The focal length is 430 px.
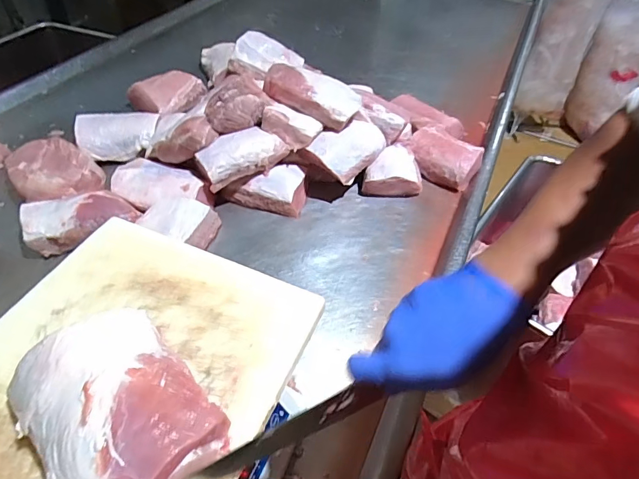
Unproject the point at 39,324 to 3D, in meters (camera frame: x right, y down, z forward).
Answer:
(-0.297, 0.090, 0.457)

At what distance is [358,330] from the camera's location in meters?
0.679

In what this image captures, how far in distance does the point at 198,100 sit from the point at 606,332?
1069 millimetres

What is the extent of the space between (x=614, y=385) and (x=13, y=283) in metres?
0.806

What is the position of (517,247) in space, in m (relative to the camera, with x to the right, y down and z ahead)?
(0.148, 0.006, 0.323)

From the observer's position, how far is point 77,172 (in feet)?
2.667

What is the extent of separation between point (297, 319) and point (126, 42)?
130.7cm

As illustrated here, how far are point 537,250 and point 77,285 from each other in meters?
0.476

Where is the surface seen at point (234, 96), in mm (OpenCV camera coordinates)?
(-162, -272, 820)

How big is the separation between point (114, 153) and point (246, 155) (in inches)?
12.66

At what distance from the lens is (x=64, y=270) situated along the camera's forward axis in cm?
51.4

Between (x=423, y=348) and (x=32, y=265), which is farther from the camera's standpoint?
(x=32, y=265)

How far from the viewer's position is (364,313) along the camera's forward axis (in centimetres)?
69.5

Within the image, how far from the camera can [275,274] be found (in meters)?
0.740

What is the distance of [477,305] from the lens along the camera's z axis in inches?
12.29

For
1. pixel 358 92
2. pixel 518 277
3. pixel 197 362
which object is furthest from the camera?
pixel 358 92

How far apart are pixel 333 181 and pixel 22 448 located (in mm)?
669

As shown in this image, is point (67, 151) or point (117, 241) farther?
point (67, 151)

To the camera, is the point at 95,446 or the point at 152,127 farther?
the point at 152,127

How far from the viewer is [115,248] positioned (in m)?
0.528

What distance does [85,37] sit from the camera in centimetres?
191.6

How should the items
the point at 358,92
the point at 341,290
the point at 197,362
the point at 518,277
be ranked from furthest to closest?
the point at 358,92
the point at 341,290
the point at 197,362
the point at 518,277

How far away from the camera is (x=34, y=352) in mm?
379
